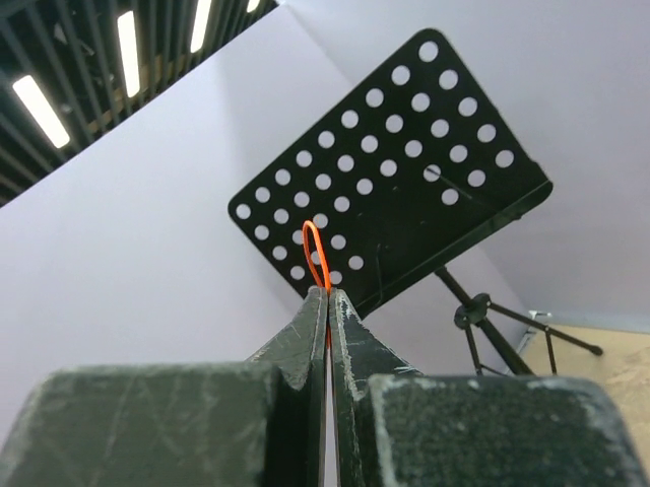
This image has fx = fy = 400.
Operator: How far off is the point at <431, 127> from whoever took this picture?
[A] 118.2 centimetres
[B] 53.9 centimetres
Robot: B
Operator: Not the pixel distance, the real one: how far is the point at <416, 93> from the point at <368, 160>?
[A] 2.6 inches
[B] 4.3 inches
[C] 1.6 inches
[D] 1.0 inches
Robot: B
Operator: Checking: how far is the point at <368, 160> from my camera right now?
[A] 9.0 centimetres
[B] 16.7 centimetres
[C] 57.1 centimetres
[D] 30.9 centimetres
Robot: C
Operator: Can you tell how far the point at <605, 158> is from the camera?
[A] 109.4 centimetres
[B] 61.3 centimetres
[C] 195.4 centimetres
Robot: B
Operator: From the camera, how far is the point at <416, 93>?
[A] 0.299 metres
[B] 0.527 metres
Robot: B
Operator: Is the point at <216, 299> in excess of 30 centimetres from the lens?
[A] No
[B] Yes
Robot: B
